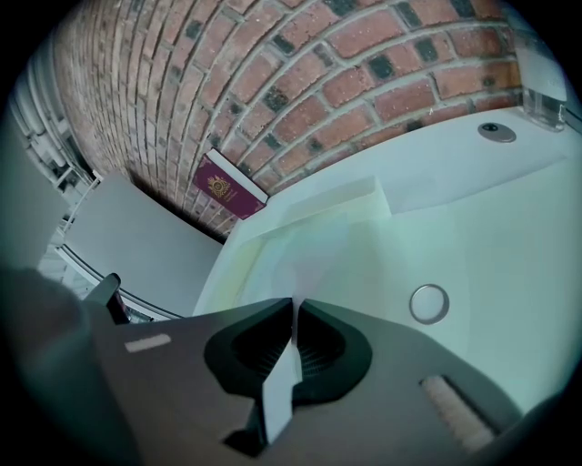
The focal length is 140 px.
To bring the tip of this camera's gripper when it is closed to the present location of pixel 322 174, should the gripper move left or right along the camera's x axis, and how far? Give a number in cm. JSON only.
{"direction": "right", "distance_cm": 6.8}

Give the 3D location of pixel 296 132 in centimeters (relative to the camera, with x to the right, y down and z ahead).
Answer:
(0.6, -19.5, 23.7)

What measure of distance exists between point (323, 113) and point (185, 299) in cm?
95.1

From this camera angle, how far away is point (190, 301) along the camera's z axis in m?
0.60

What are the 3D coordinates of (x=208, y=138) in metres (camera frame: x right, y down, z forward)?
(-0.220, -0.239, 0.283)

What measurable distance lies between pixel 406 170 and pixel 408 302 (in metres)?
0.15

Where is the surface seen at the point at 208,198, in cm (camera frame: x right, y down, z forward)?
(-36.7, -13.9, 53.0)

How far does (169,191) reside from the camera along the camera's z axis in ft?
1.85

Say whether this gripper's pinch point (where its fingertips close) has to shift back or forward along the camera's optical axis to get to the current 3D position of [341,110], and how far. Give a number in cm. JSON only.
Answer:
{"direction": "forward", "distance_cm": 7.5}

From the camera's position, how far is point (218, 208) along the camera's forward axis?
57.9 cm

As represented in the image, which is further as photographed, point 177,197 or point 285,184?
point 177,197

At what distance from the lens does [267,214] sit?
0.36 meters

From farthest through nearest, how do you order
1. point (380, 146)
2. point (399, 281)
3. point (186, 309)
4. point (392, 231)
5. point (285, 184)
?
point (186, 309) > point (285, 184) > point (380, 146) > point (392, 231) > point (399, 281)

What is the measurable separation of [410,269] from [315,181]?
0.24m

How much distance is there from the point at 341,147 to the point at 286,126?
11.5cm

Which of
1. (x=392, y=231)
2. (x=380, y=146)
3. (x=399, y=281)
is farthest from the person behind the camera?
(x=380, y=146)

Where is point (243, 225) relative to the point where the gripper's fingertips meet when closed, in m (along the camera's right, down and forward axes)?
(-0.168, -0.073, 0.354)

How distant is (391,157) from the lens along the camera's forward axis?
0.17 meters

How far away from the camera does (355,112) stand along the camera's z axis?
0.580 ft

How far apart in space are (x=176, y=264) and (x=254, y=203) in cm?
61.1

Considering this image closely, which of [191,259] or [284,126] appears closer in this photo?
[284,126]

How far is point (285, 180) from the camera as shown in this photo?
13.91 inches

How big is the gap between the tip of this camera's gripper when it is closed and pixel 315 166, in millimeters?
280

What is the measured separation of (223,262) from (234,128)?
0.38 metres

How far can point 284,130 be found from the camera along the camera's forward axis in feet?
0.79

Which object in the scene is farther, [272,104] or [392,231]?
[272,104]

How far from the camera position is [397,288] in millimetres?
89
